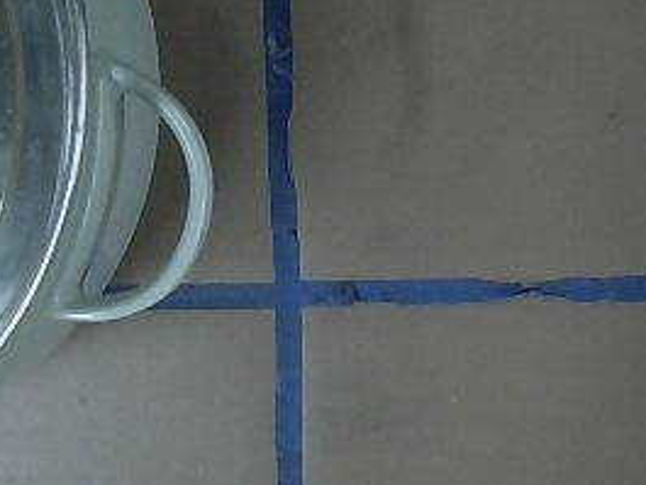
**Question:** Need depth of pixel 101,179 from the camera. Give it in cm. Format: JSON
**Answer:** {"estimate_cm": 32.1}

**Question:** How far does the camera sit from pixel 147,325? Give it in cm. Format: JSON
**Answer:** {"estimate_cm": 43.9}

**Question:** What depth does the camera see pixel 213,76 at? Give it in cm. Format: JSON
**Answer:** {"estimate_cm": 42.5}

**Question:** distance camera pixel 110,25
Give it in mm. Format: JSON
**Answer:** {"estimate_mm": 338}

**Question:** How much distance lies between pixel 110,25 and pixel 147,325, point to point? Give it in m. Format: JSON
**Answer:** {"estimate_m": 0.139}

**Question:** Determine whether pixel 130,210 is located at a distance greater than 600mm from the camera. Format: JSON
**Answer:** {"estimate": false}

